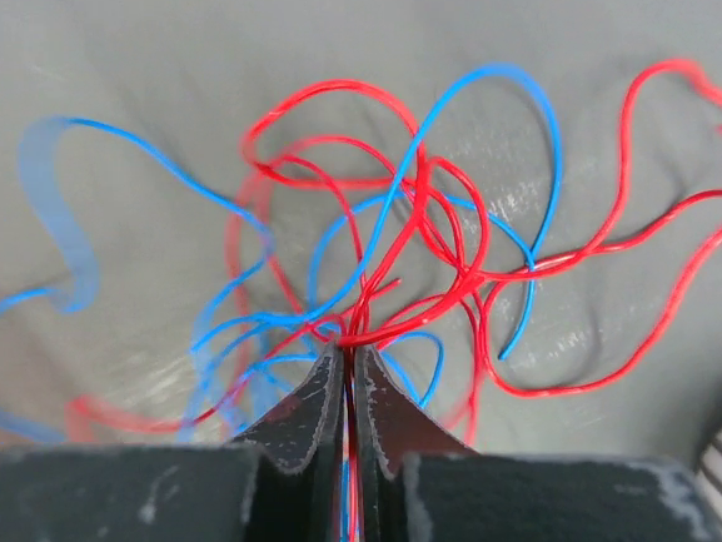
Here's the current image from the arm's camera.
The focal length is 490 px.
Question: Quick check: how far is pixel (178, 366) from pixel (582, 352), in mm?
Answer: 174 mm

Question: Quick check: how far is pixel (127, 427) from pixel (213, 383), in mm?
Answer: 47 mm

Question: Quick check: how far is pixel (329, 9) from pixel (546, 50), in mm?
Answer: 82 mm

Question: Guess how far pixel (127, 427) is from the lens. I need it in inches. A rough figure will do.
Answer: 9 in

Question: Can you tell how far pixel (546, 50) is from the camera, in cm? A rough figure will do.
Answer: 18 cm

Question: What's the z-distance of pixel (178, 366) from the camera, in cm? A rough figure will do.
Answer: 21 cm

